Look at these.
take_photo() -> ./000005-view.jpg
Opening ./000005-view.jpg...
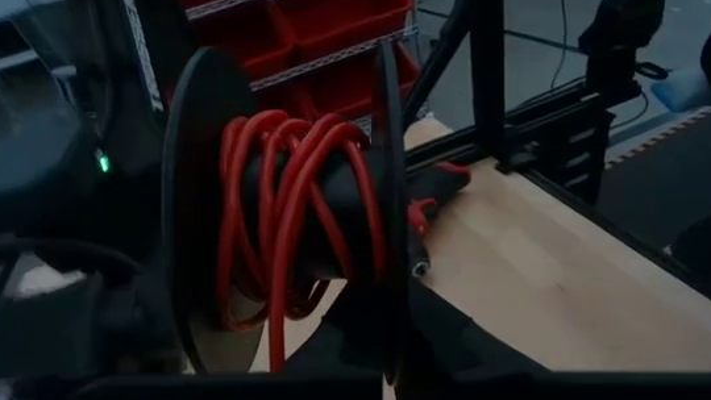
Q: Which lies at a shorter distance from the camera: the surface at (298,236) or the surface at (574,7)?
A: surface at (298,236)
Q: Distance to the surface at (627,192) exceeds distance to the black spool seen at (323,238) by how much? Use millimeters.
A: 1520
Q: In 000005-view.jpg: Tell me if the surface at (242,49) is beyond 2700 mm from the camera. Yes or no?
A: No.
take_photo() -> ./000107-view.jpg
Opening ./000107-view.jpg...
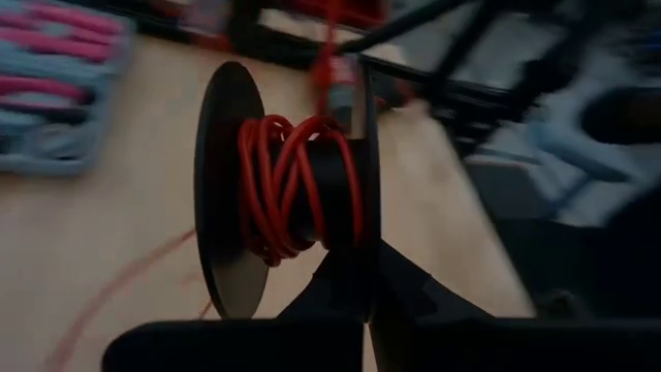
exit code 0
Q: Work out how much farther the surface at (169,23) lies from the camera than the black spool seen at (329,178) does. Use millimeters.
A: 372
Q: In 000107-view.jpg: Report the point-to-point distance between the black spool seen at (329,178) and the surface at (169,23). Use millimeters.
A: 495
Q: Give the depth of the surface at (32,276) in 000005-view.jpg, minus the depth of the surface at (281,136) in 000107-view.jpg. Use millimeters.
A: 544
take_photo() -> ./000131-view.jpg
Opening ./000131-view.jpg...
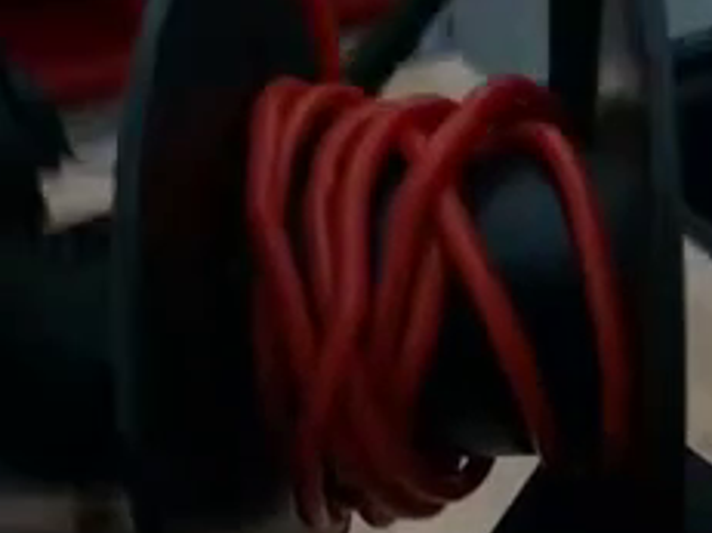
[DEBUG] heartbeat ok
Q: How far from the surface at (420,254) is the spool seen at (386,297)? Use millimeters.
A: 5
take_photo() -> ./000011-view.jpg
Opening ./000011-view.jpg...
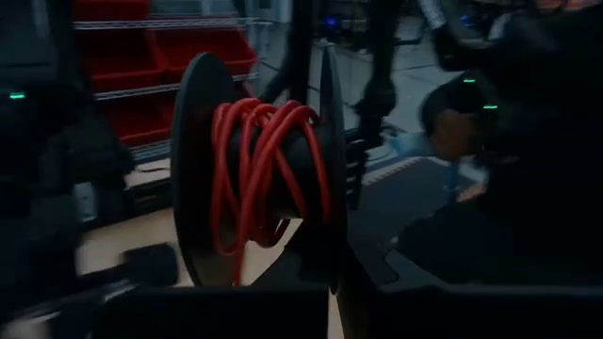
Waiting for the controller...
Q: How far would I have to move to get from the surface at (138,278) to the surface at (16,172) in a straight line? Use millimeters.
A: 101
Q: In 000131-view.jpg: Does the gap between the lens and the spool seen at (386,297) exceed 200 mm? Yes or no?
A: No.
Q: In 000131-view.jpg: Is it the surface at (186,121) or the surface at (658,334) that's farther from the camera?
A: surface at (186,121)
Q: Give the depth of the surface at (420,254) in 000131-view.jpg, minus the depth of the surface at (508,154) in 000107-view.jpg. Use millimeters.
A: -2191
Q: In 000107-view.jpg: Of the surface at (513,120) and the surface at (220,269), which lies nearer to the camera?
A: surface at (220,269)
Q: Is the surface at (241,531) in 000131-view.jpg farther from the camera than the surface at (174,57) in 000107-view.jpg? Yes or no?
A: No.
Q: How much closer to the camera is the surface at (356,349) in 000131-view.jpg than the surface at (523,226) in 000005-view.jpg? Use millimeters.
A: 419
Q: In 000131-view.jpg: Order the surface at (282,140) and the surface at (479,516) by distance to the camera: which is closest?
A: surface at (282,140)
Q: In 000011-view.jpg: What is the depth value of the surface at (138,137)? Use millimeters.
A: 1728
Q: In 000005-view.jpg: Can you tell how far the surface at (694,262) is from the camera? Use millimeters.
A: 446
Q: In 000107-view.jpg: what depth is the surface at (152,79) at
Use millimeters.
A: 419
